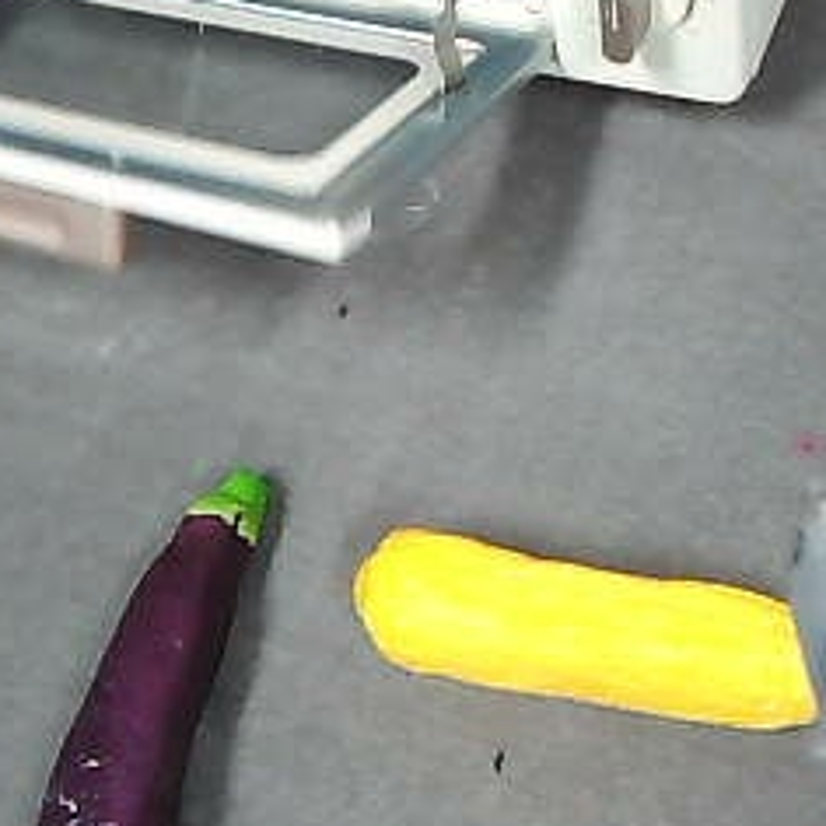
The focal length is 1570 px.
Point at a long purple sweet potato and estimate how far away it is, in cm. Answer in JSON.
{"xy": [138, 740], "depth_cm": 43.3}
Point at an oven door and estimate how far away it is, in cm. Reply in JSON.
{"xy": [68, 78], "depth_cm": 64.9}
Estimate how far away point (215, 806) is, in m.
0.452
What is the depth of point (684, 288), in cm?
51.7
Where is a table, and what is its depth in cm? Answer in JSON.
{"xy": [694, 449], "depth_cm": 48.2}
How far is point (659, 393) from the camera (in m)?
0.496
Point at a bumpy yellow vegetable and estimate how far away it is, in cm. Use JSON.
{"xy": [589, 628], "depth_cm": 42.0}
